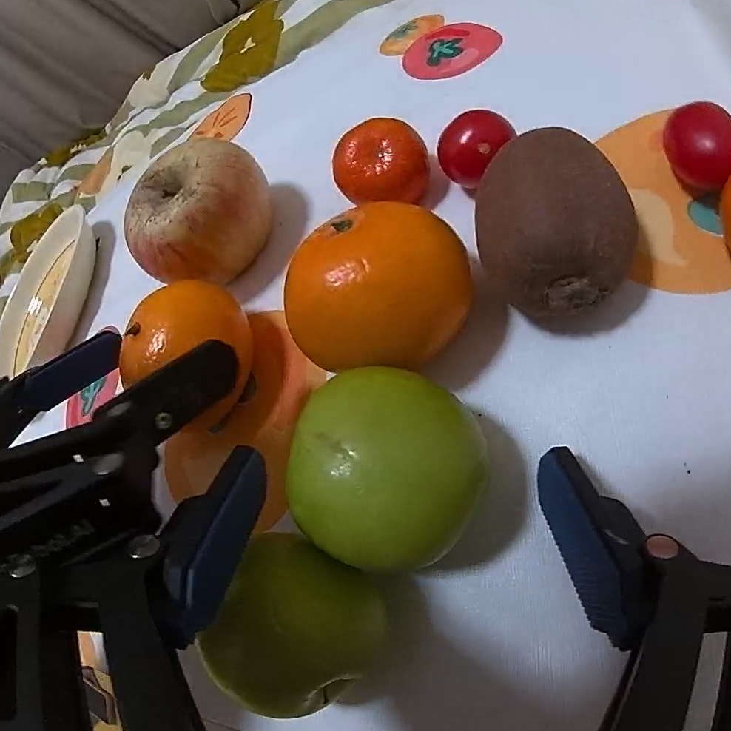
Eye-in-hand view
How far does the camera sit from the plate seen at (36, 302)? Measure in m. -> 0.363 meters.
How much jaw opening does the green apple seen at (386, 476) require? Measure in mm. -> 45 millimeters.
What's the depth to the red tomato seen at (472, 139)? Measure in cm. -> 14.7 centimeters.
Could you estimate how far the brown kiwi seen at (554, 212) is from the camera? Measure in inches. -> 4.4 inches.
